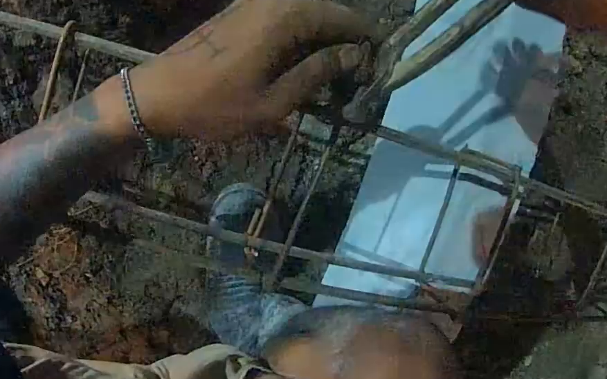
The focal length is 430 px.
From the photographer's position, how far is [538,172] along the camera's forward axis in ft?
2.270

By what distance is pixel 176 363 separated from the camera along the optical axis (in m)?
0.459

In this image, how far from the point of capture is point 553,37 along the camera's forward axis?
1.320 ft

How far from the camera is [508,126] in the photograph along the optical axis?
16.28 inches

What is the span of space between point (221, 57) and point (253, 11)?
2.9 cm

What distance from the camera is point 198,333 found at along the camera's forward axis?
2.101ft

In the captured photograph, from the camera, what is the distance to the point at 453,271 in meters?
0.447

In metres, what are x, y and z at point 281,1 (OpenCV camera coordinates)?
(-0.009, -0.090, 0.192)

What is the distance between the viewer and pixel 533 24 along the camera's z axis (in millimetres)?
394

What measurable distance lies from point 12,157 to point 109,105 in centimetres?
6.0

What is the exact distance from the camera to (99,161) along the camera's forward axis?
526mm

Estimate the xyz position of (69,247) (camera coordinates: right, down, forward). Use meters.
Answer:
(-0.327, 0.093, 0.541)

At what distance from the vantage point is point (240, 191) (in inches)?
19.98

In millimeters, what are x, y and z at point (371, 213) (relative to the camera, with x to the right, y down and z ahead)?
(91, 34, 571)
